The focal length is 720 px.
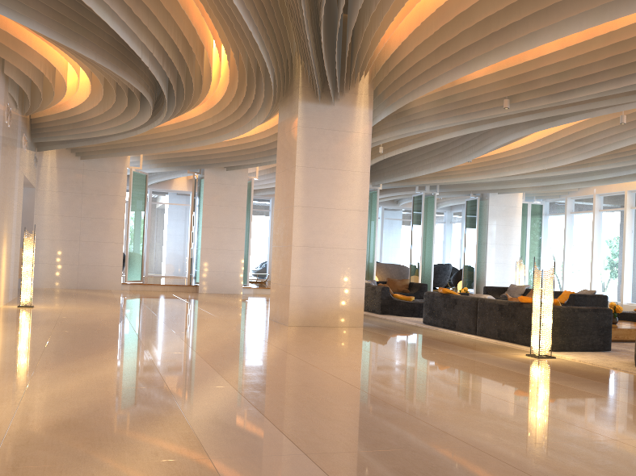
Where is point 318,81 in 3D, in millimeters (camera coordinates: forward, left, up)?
(10245, -14, 2224)

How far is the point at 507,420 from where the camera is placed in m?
4.78

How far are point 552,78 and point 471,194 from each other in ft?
44.5

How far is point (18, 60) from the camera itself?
1104 cm

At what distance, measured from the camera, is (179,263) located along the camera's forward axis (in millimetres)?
27712

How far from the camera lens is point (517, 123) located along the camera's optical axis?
1196 cm

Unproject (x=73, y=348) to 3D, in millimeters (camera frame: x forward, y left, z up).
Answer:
(7473, 2528, -1153)

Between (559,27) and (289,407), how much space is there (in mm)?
5123

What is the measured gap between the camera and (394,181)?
22257 mm

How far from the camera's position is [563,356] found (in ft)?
28.0

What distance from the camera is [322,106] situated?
11.4 meters

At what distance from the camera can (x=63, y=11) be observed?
8.42m

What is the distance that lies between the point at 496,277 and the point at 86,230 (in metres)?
12.7

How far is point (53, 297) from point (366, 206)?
787 cm

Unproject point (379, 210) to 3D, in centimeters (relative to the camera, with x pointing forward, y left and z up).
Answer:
(3027, -260, 114)

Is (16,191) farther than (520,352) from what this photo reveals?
Yes

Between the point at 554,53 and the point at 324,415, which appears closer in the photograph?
the point at 324,415

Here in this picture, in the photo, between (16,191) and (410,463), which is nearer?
(410,463)

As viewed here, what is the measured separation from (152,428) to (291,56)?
8690 mm

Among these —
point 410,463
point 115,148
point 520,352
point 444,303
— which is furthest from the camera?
point 115,148

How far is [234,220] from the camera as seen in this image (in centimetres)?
2061

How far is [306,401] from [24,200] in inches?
613

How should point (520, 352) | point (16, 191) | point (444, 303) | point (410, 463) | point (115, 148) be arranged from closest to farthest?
1. point (410, 463)
2. point (520, 352)
3. point (444, 303)
4. point (16, 191)
5. point (115, 148)
